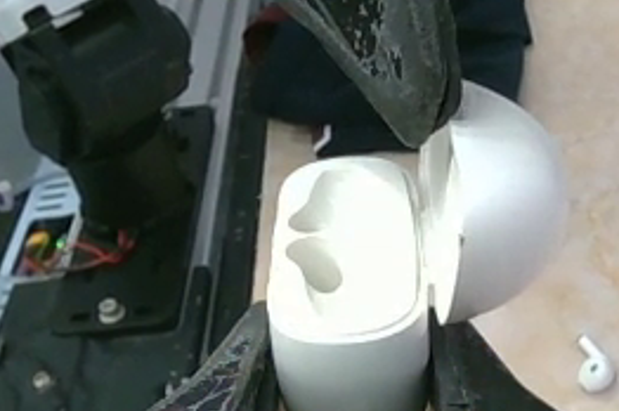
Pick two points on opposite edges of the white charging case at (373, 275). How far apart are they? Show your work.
Real span ≈ 4.7 cm
Edge pixels: (282, 390), (511, 104)
Span in the image = √((511 − 282)² + (390 − 104)²) = 366 px
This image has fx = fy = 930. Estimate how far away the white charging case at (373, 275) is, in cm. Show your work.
Distance from the camera = focal length × real span / span in the image = 930 × 4.7 / 366 = 11.9 cm
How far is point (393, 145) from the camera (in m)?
0.583
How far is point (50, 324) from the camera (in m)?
0.499
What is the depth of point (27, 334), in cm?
50.2
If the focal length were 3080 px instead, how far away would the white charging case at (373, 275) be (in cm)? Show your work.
Distance from the camera = focal length × real span / span in the image = 3080 × 4.7 / 366 = 39.6 cm
